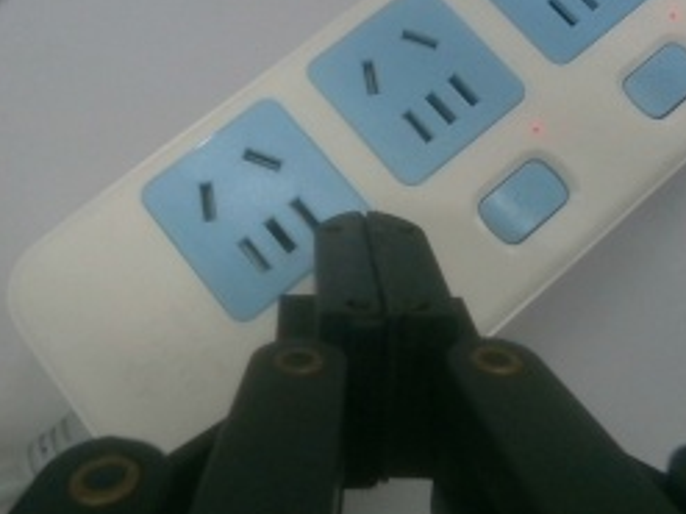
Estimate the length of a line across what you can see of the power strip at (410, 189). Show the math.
Physical size ≈ 6.9 cm
Opposite edges: (303, 44), (507, 322)
Size in the image = √((507 - 303)² + (322 - 44)²) = 345 px
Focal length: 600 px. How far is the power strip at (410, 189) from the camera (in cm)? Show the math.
Depth = focal length × physical size / size in the image = 600 × 6.9 / 345 = 12.0 cm
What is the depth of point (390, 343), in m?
0.077
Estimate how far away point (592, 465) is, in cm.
5.5
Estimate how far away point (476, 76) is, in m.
0.125
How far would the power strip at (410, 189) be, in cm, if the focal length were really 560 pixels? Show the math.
Depth = focal length × physical size / size in the image = 560 × 6.9 / 345 = 11.2 cm
